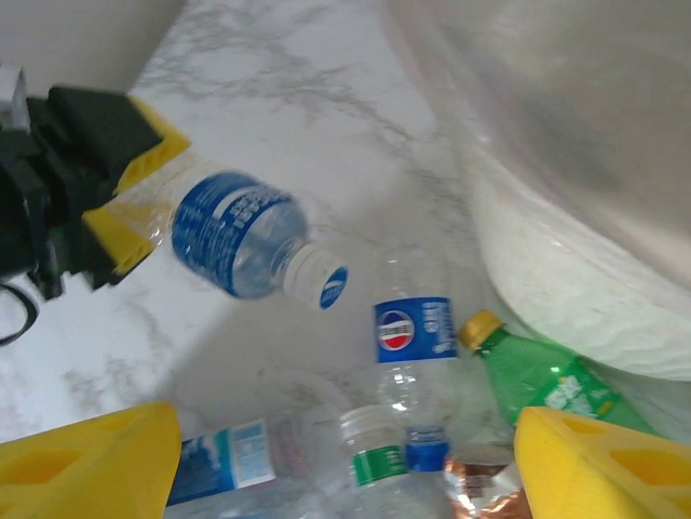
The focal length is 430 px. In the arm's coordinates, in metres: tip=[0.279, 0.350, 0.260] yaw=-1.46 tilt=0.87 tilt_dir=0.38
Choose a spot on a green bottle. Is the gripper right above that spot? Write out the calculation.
Green bottle: at (551, 389)
Where the gripper would land: (446, 438)
Error right in the image ≈ 0.065 m
Error up in the image ≈ 0.026 m
Image right, in the arm's axes = (cos(yaw), sin(yaw)) = (cos(-1.46), sin(-1.46)) = (0.111, -0.994)
Image up, in the arm's axes = (-sin(yaw), cos(yaw)) = (0.994, 0.111)
Move = error right × image right + error up × image up = 0.065 × (0.111, -0.994) + 0.026 × (0.994, 0.111) = (0.033, -0.062) m
New position = tip + move = (0.279, 0.350) + (0.033, -0.062) = (0.312, 0.288) m
Length of the move = √(0.033² + (-0.062)²) = 0.070 m
Lined up (within 0.02 m)? 0.070 ≥ 0.02, so no
